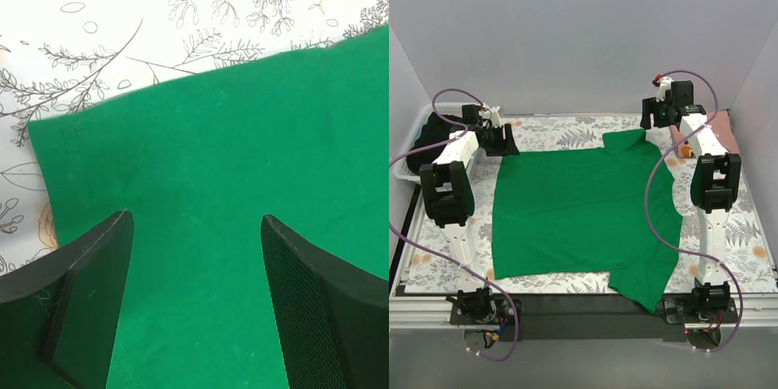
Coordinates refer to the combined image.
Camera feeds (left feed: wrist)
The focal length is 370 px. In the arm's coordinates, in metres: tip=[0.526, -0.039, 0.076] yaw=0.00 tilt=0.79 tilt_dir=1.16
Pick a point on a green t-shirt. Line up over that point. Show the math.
Green t-shirt: pixel (328, 135)
Going straight down, the gripper lands at: (154, 192)
Gap right in the image ≈ 0.112 m
Gap up in the image ≈ 0.029 m
Image right, in the arm's axes = (cos(yaw), sin(yaw)) = (cos(0.00), sin(0.00)) = (1.000, 0.000)
Image up, in the arm's axes = (-sin(yaw), cos(yaw)) = (0.000, 1.000)
Move = gap right × image right + gap up × image up = 0.112 × (1.000, 0.000) + 0.029 × (0.000, 1.000) = (0.112, 0.029) m
New position = tip + move = (0.526, -0.039) + (0.112, 0.029) = (0.638, -0.010) m
Distance to move = √(0.112² + 0.029²) = 0.116 m
Lined up before moving (within 0.02 m)? 0.116 ≥ 0.02, so no
